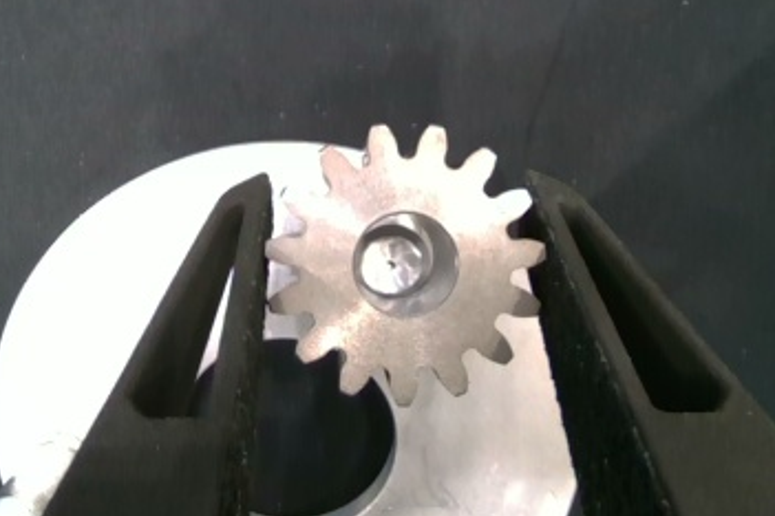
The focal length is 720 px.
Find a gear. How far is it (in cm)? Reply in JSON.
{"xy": [402, 254], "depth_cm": 11.4}
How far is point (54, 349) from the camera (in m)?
0.164
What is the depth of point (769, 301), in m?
0.165
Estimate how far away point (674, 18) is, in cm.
15.3
